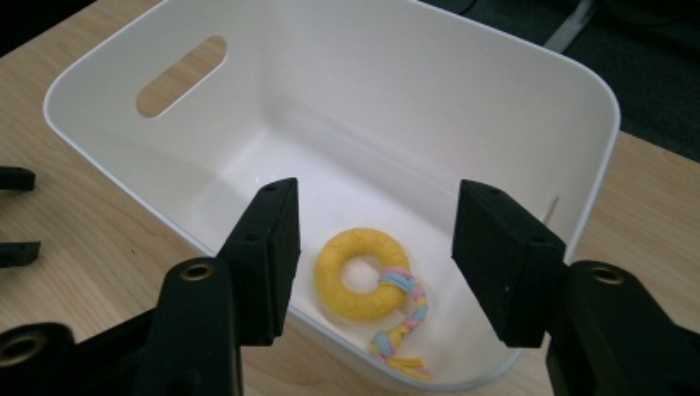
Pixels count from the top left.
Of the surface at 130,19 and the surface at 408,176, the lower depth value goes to the surface at 408,176.
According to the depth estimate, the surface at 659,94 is 1222 mm from the camera.
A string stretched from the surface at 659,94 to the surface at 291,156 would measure 1423 mm.
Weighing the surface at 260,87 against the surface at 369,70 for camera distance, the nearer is the surface at 369,70.
